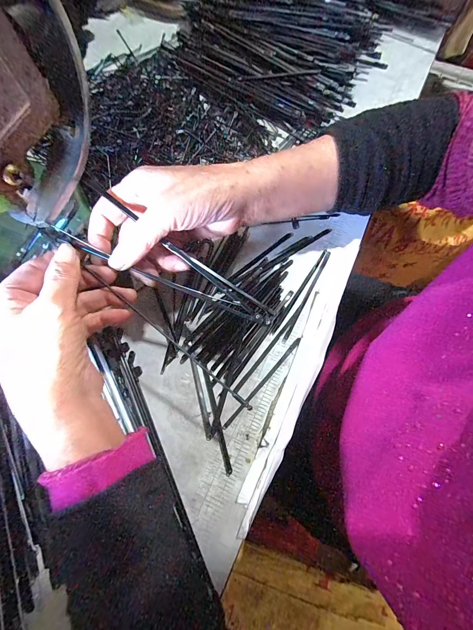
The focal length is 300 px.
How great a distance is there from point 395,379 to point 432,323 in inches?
2.09

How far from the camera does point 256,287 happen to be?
28.0 cm

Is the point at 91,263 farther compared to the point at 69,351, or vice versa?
the point at 91,263

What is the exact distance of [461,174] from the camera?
0.797ft

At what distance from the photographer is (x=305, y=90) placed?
32.6 cm

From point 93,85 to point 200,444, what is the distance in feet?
1.352

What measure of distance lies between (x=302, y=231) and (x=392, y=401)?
17.5 centimetres

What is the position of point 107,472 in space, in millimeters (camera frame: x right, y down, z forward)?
(-70, 86, 162)

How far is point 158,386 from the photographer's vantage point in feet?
0.846

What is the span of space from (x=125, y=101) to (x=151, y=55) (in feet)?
0.281

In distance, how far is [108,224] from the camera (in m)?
0.227

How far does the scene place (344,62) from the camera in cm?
34.6

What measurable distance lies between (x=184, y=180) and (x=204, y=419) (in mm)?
187

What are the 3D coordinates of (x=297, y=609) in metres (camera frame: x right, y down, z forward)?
(0.079, 0.385, 0.387)

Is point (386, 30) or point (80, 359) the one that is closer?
point (80, 359)

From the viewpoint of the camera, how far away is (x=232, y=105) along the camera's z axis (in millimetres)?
331

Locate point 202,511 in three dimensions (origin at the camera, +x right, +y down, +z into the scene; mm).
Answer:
(-26, 153, 232)

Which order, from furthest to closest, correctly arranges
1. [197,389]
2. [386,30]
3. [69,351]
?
[386,30] > [197,389] > [69,351]

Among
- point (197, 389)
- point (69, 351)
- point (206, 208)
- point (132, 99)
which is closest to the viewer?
point (69, 351)

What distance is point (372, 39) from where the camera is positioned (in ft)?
1.198

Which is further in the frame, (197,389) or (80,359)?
(197,389)

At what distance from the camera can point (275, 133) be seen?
333 mm

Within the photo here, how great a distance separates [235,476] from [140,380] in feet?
0.368
